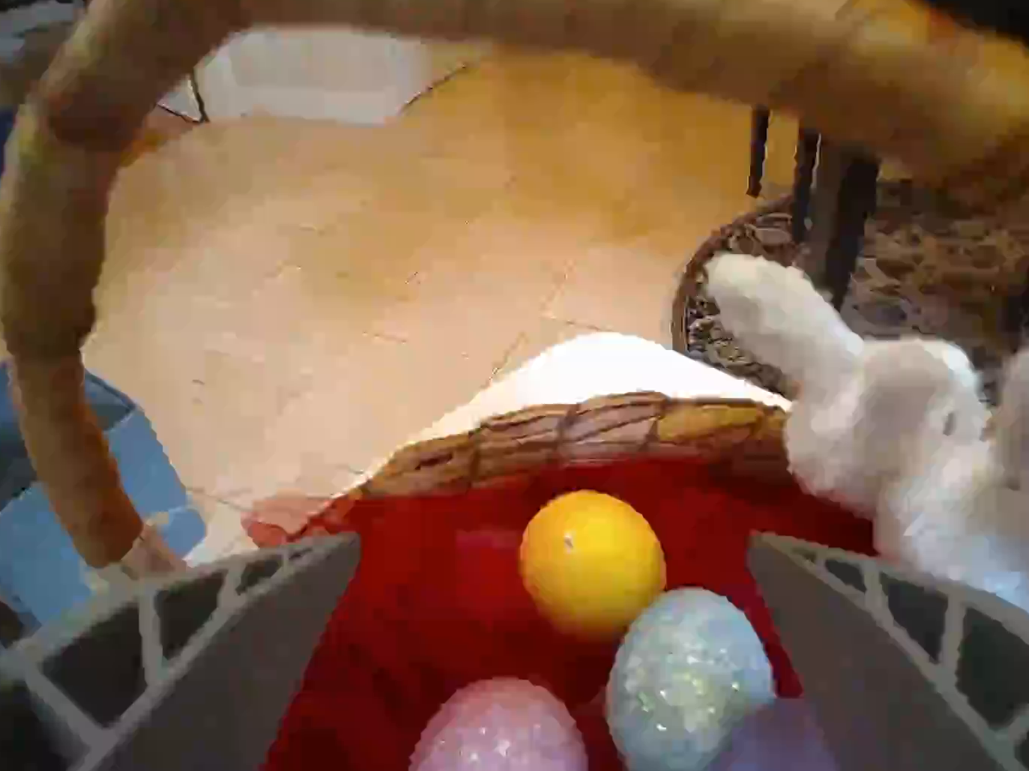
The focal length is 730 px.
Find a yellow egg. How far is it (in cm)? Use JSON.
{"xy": [588, 553], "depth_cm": 18.9}
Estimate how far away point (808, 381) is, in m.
0.197
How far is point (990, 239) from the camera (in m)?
1.975
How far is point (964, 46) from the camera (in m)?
0.062
